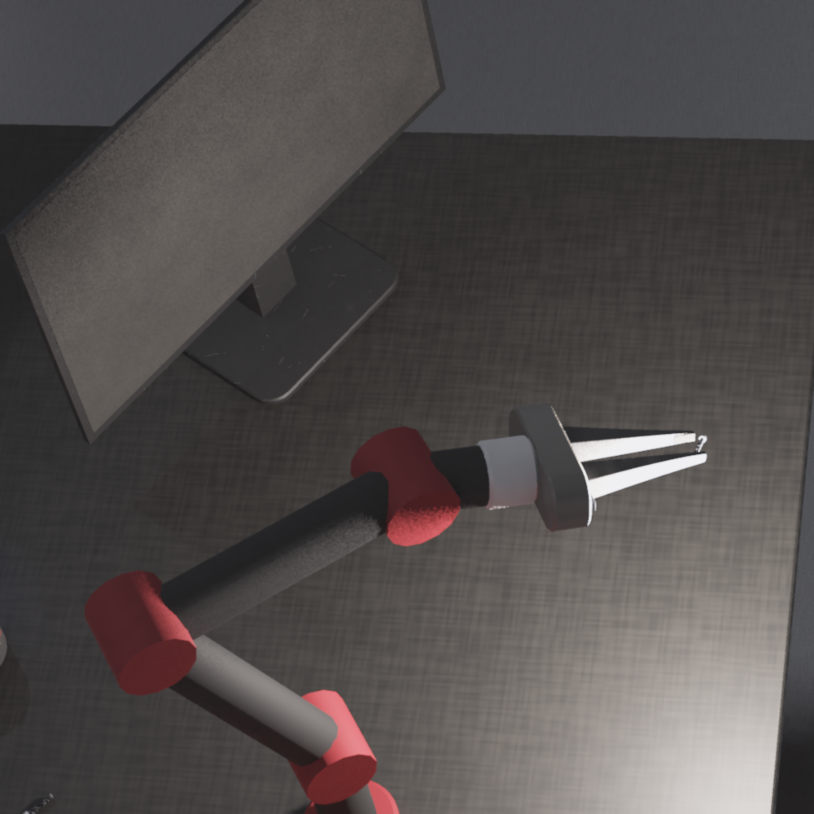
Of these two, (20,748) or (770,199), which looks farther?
(770,199)

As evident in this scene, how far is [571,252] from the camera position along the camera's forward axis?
138.39 inches

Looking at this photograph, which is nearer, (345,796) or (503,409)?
(345,796)

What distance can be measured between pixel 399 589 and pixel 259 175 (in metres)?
0.454

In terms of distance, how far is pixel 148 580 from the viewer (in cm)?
273.3

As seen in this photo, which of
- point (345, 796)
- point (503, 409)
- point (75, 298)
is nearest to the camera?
point (345, 796)

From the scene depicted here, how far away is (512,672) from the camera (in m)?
3.227

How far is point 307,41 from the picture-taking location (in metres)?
3.298

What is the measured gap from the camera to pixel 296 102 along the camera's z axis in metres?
3.338

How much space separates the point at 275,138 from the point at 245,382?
284 millimetres

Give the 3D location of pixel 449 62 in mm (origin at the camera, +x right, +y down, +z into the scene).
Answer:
(60, -486, 4553)

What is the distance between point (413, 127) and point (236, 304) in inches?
40.30

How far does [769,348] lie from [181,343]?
61.9 centimetres

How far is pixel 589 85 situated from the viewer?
4491 mm

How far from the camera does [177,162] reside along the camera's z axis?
3.224 meters

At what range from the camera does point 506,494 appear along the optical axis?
284.8cm

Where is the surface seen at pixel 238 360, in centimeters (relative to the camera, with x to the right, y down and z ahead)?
(-18.1, -5.1, 348.6)
